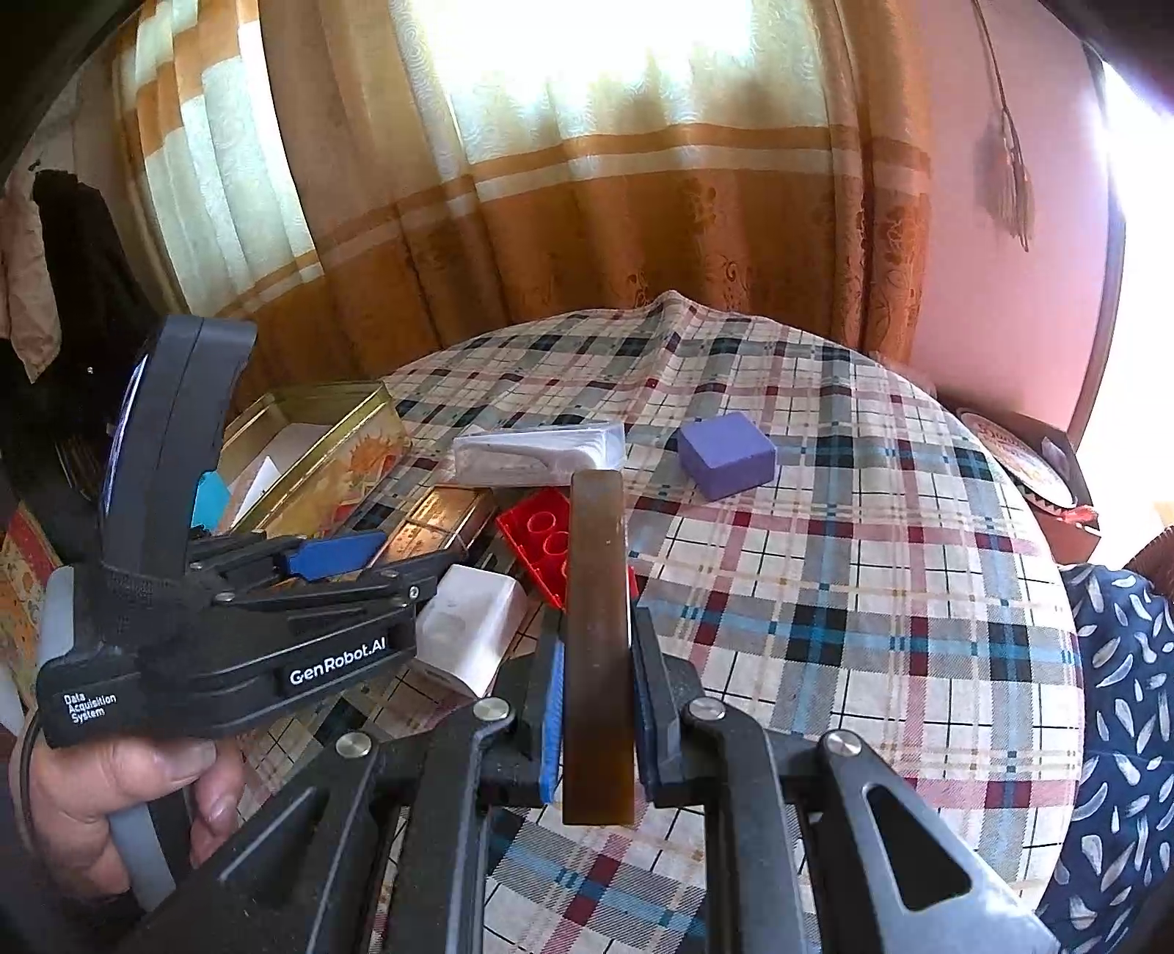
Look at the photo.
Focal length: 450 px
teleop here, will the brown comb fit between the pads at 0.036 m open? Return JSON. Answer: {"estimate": true}
